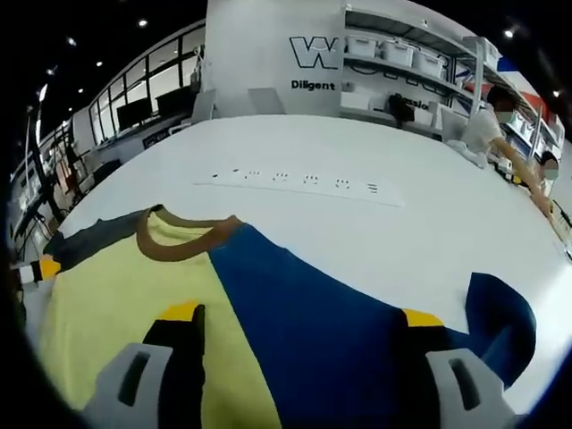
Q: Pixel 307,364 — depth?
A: 8.8cm
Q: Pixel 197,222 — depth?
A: 18.1cm
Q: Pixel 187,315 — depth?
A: 8.3cm
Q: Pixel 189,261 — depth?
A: 13.9cm
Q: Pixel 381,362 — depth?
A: 8.1cm
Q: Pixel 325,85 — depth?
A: 179.9cm
